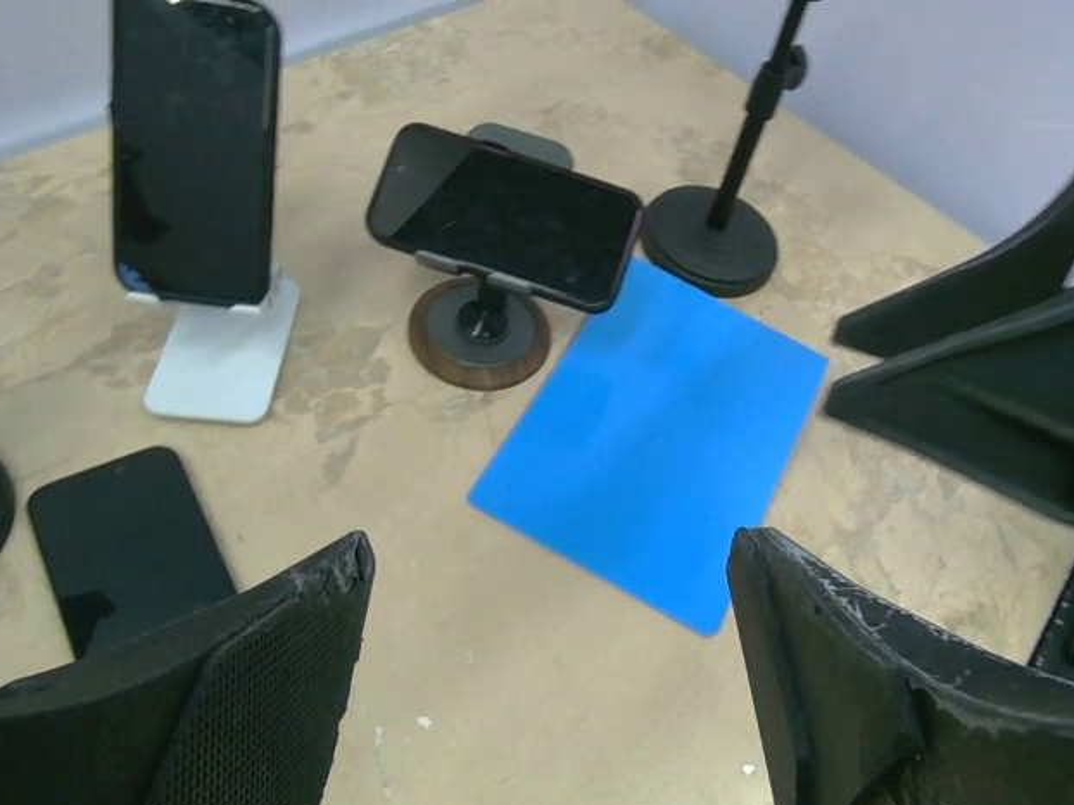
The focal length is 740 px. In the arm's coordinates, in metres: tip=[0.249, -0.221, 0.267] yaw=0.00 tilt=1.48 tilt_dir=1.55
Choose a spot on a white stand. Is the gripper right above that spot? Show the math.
White stand: pixel (214, 379)
Where the gripper would land: (485, 793)
Gap right in the image ≈ -0.176 m
Gap up in the image ≈ 0.208 m
Image right, in the arm's axes = (cos(yaw), sin(yaw)) = (cos(0.00), sin(0.00)) = (1.000, 0.000)
Image up, in the arm's axes = (-sin(yaw), cos(yaw)) = (0.000, 1.000)
Move = gap right × image right + gap up × image up = -0.176 × (1.000, 0.000) + 0.208 × (0.000, 1.000) = (-0.176, 0.208) m
New position = tip + move = (0.249, -0.221) + (-0.176, 0.208) = (0.073, -0.013) m
Distance to move = √((-0.176)² + 0.208²) = 0.272 m
Lined up (within 0.02 m)? 0.272 ≥ 0.02, so no
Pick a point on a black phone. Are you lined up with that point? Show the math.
Black phone: pixel (473, 206)
Where the gripper would land: (485, 793)
Gap right in the image ≈ -0.039 m
Gap up in the image ≈ 0.280 m
Image right, in the arm's axes = (cos(yaw), sin(yaw)) = (cos(0.00), sin(0.00)) = (1.000, 0.000)
Image up, in the arm's axes = (-sin(yaw), cos(yaw)) = (0.000, 1.000)
Move = gap right × image right + gap up × image up = -0.039 × (1.000, 0.000) + 0.280 × (0.000, 1.000) = (-0.039, 0.280) m
New position = tip + move = (0.249, -0.221) + (-0.039, 0.280) = (0.210, 0.059) m
Distance to move = √((-0.039)² + 0.280²) = 0.283 m
Lined up (within 0.02 m)? 0.283 ≥ 0.02, so no
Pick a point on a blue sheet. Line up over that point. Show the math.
Blue sheet: pixel (638, 467)
Where the gripper would land: (485, 793)
Gap right in the image ≈ 0.077 m
Gap up in the image ≈ 0.185 m
Image right, in the arm's axes = (cos(yaw), sin(yaw)) = (cos(0.00), sin(0.00)) = (1.000, 0.000)
Image up, in the arm's axes = (-sin(yaw), cos(yaw)) = (0.000, 1.000)
Move = gap right × image right + gap up × image up = 0.077 × (1.000, 0.000) + 0.185 × (0.000, 1.000) = (0.077, 0.185) m
New position = tip + move = (0.249, -0.221) + (0.077, 0.185) = (0.326, -0.036) m
Distance to move = √(0.077² + 0.185²) = 0.200 m
Lined up before the move (within 0.02 m)? 0.200 ≥ 0.02, so no
